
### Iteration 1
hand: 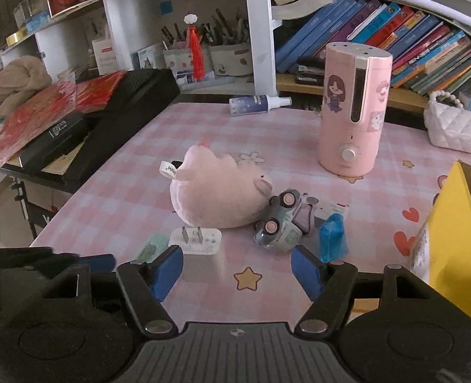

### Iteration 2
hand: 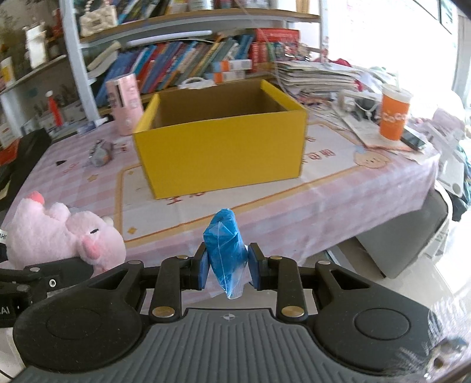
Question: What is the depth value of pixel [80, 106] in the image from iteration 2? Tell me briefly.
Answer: Roughly 28.2 in from the viewpoint.

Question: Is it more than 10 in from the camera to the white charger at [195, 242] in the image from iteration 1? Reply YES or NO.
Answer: NO

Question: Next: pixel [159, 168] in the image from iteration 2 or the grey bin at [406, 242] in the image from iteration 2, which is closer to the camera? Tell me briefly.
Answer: That would be pixel [159, 168] in the image from iteration 2.

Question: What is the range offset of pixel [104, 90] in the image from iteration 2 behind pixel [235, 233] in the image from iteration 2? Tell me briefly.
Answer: Something like 21.3 in.

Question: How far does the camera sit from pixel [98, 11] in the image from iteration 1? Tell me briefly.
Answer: 29.3 in.

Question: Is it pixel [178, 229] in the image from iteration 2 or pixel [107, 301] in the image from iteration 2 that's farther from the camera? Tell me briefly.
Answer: Pixel [178, 229] in the image from iteration 2 is the farther one.

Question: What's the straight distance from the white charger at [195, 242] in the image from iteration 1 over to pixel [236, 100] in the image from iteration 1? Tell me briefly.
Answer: My estimate is 13.2 in.

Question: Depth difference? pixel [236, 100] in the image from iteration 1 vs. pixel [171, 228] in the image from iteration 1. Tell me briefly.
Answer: The gap is 7.0 in.

